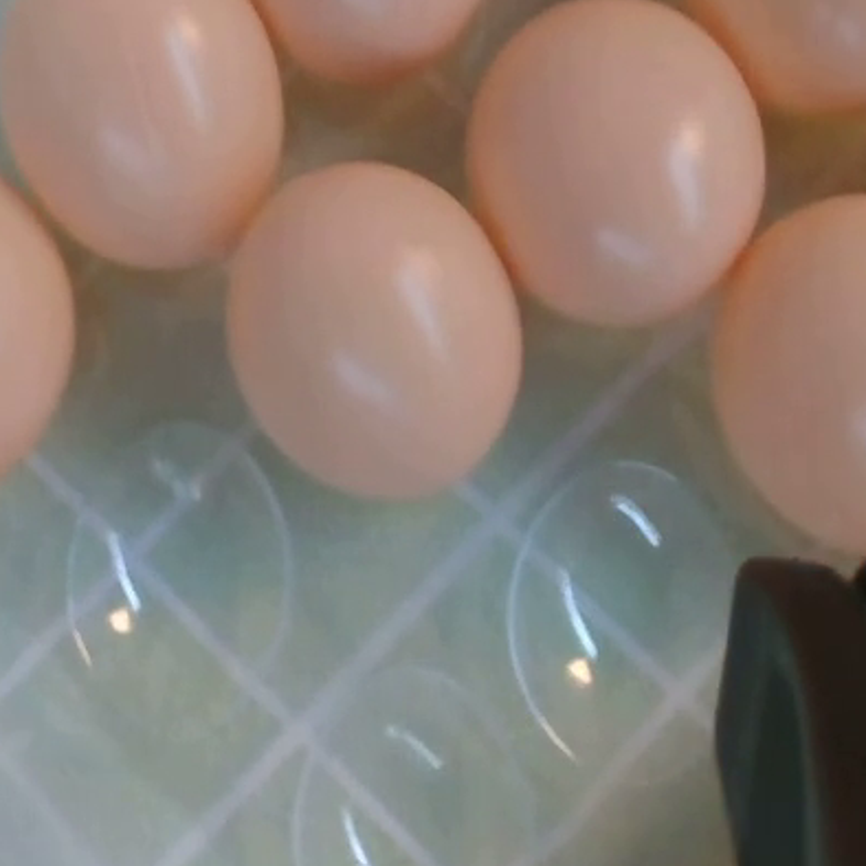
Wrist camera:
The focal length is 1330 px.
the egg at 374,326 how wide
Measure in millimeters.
The egg at 374,326 is roughly 41 millimeters across.

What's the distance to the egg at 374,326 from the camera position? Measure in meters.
The distance from the camera to the egg at 374,326 is 0.178 meters.

